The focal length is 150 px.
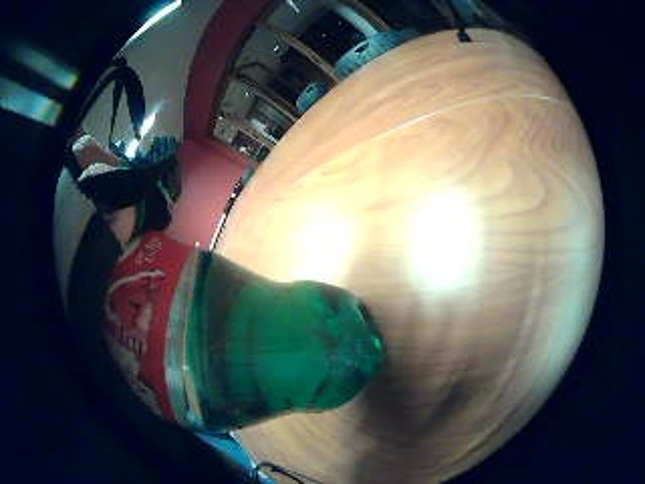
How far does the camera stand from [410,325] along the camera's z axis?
0.055 metres

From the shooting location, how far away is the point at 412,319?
0.055m

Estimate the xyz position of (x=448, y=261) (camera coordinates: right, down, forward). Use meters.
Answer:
(0.050, 0.012, 0.052)

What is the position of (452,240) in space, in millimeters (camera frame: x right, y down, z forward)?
(53, 3, 53)

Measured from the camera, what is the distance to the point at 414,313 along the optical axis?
5.6 cm

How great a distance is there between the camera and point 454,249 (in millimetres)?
52

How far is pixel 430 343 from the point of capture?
4.5 centimetres

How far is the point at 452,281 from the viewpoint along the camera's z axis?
4.8 centimetres

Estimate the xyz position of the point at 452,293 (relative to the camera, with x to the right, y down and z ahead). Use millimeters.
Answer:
(49, 24, 46)

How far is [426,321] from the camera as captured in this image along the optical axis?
5.1 centimetres

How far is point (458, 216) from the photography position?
0.054 m

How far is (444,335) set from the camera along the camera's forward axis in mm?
42
